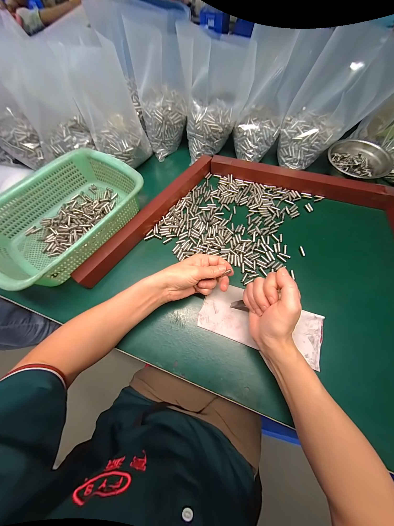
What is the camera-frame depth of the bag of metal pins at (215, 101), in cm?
39.0
